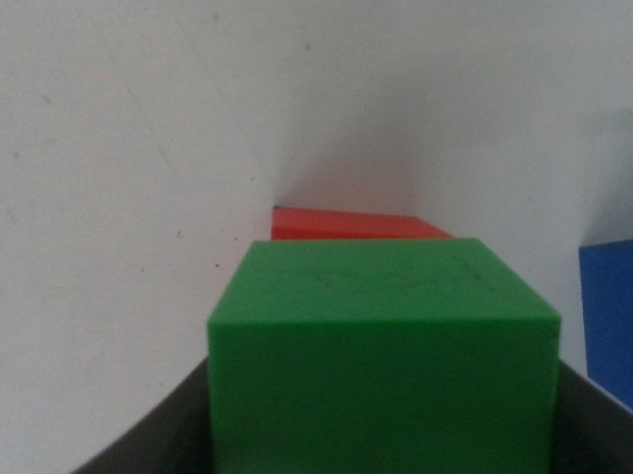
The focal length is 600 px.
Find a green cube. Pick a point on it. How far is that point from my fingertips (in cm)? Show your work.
Where the fingertips would meet: pixel (378, 383), depth ≈ 11.9 cm
Green cube: pixel (384, 337), depth ≈ 8.5 cm
Ahead = object depth - fingertip depth = 8.5 - 11.9 = -3.4 cm
Right of the fingertips ≈ 0.0 cm
Down from the fingertips ≈ -1.5 cm
Distance = √(ahead² + right² + down²) = √((-3.4)² + 0.0² + (-1.5)²) = 3.7 cm
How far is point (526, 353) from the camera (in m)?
0.092
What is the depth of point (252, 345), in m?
0.084
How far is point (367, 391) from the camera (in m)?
0.087
